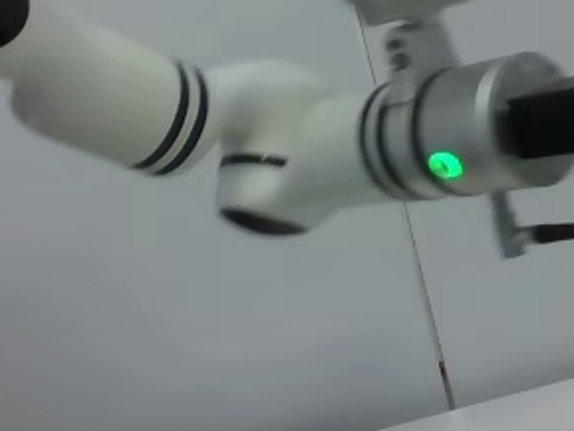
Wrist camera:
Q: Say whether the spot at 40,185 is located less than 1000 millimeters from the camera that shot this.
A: yes
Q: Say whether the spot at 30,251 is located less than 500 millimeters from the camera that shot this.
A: no
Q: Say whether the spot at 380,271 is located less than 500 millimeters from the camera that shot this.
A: no
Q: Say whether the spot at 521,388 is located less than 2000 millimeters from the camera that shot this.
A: yes
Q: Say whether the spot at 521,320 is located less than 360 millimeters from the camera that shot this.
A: no
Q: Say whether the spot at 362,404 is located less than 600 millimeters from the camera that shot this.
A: no
